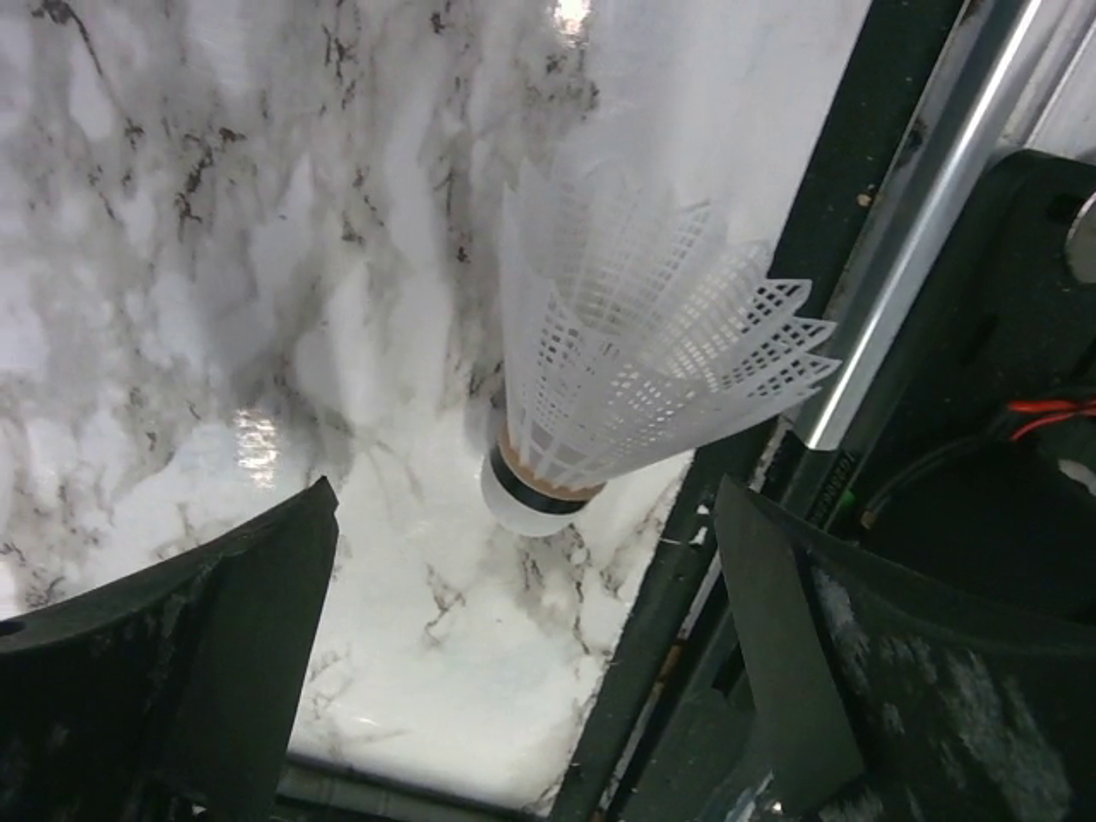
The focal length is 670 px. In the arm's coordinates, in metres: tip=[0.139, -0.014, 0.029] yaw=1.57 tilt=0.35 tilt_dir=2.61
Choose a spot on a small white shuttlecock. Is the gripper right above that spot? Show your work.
Small white shuttlecock: at (653, 343)
Spot straight below the gripper: (525, 503)
Error right in the image ≈ 0.035 m
Error up in the image ≈ 0.025 m
Image right, in the arm's axes = (cos(yaw), sin(yaw)) = (cos(1.57), sin(1.57)) = (0.001, 1.000)
Image up, in the arm's axes = (-sin(yaw), cos(yaw)) = (-1.000, 0.001)
Move = error right × image right + error up × image up = 0.035 × (0.001, 1.000) + 0.025 × (-1.000, 0.001) = (-0.025, 0.035) m
Target = tip + move = (0.139, -0.014) + (-0.025, 0.035) = (0.114, 0.021) m
Length of the move = √((-0.025)² + 0.035²) = 0.043 m
Lined up (within 0.02 m)? 0.043 ≥ 0.02, so no
